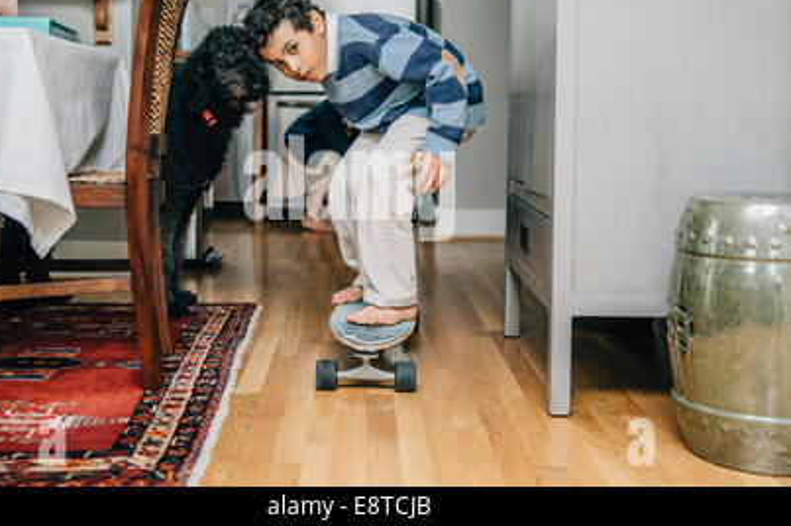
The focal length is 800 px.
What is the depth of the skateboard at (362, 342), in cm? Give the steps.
Edge pixels: (315, 364), (416, 364)
Real size ~ 20.3 cm
Size in pixels = 416 - 315 = 101 px
Distance = focal length * real size / size in pixels = 800 * 20.3 / 101 = 160.8 cm
